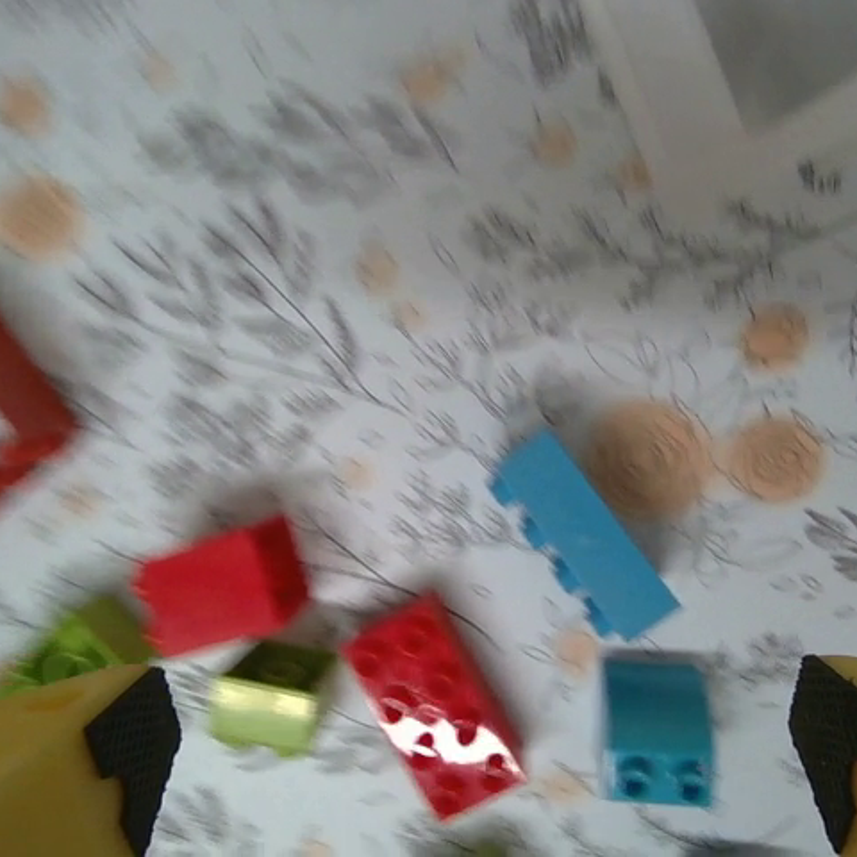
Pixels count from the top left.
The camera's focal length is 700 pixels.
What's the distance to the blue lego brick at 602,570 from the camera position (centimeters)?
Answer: 19.6
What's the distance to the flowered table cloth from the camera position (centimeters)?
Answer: 22.8
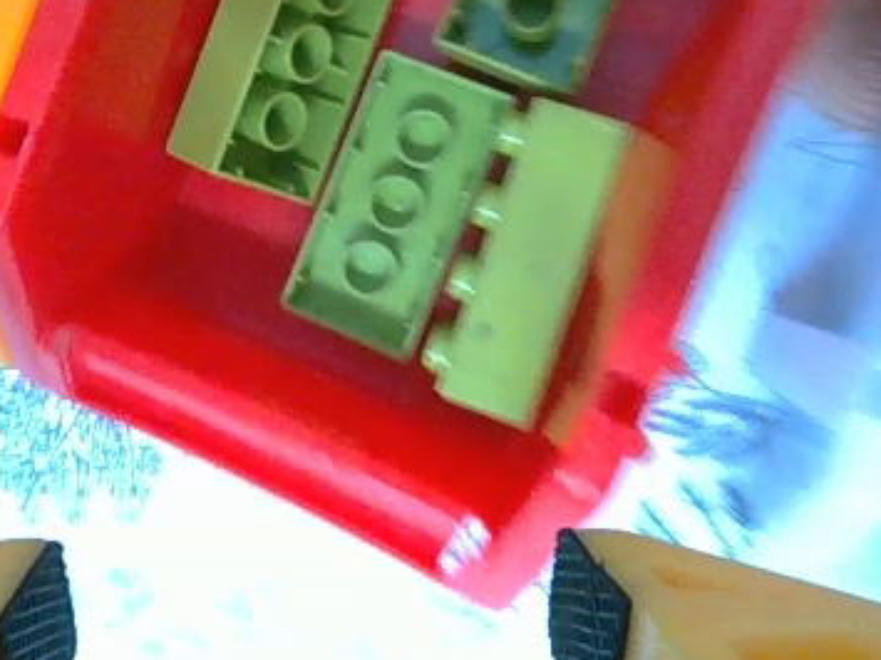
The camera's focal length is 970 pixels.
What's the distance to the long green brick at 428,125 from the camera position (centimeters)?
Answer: 22.2
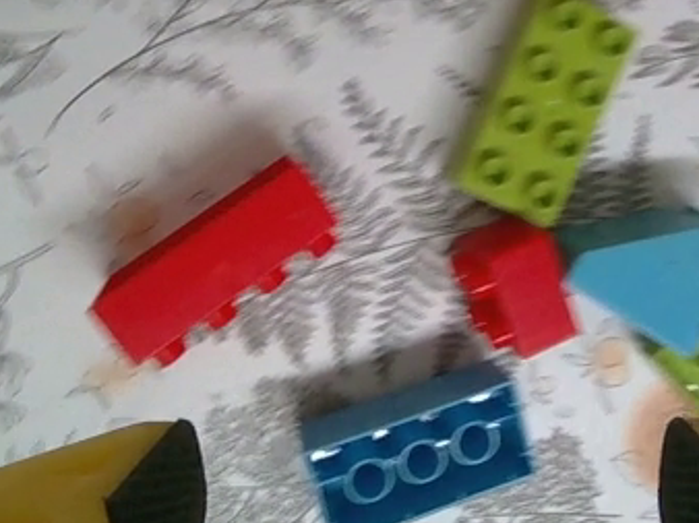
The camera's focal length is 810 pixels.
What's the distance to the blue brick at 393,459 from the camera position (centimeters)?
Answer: 22.9
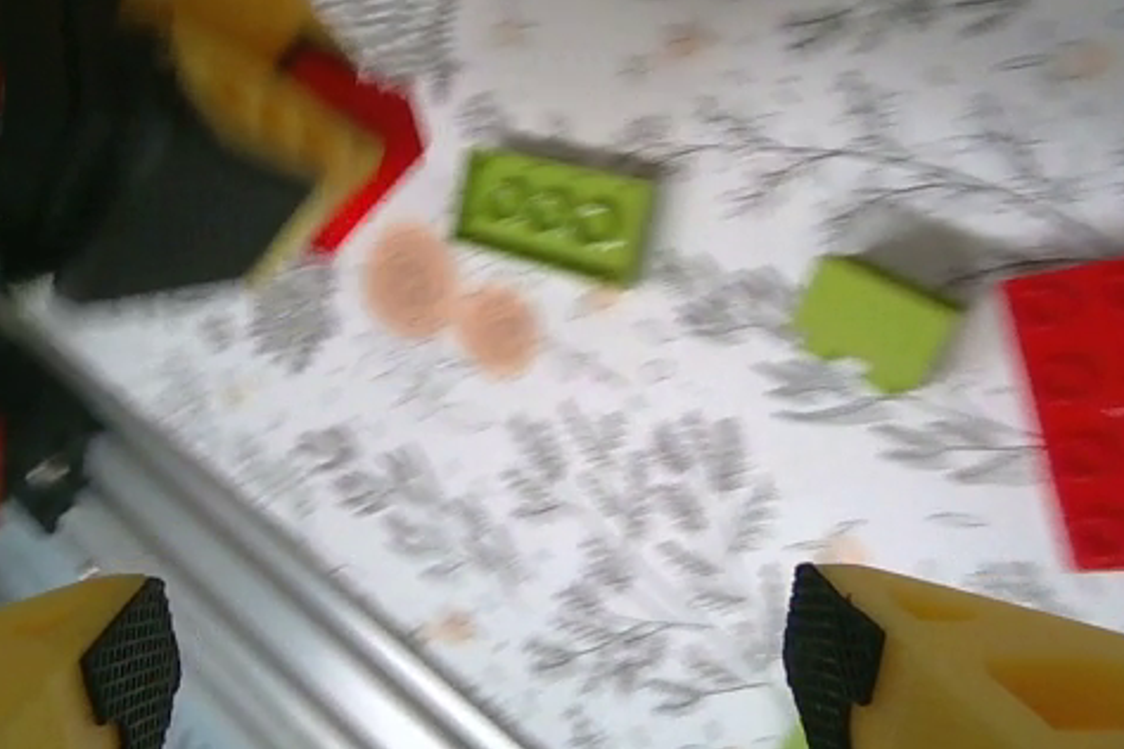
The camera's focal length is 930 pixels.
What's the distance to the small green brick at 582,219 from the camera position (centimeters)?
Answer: 27.5
